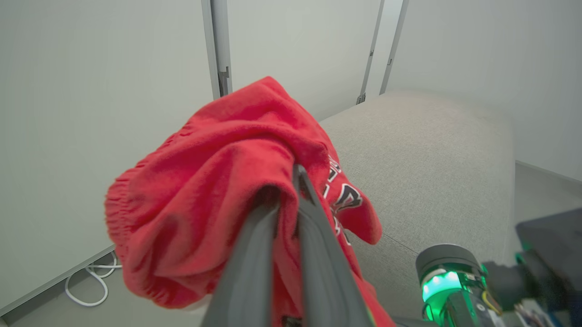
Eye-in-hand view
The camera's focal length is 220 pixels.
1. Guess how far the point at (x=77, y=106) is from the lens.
about 45.3 centimetres
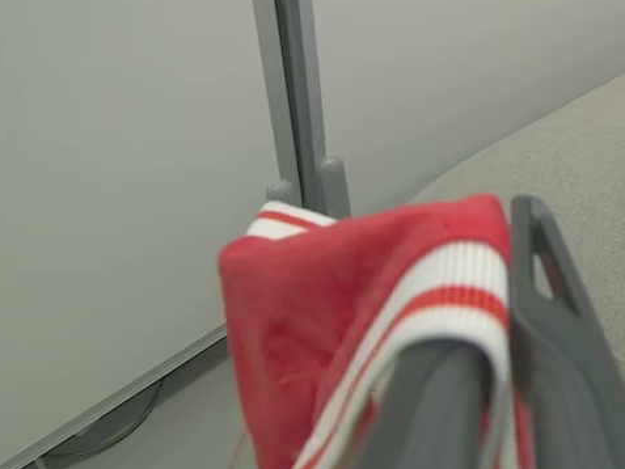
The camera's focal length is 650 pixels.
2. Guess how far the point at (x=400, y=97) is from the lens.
about 92.7 centimetres
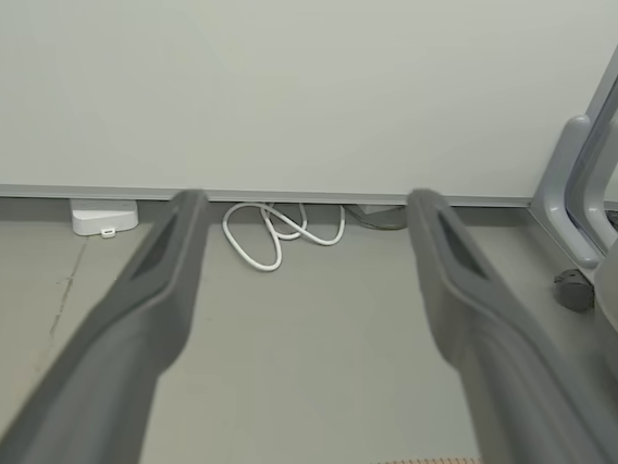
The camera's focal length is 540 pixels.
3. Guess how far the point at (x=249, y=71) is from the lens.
about 68.7 centimetres
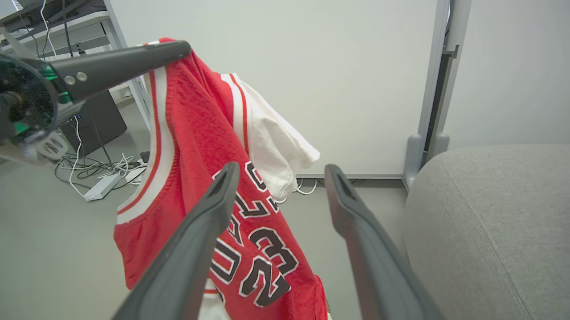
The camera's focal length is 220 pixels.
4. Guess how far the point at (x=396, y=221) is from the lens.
about 71.9 centimetres
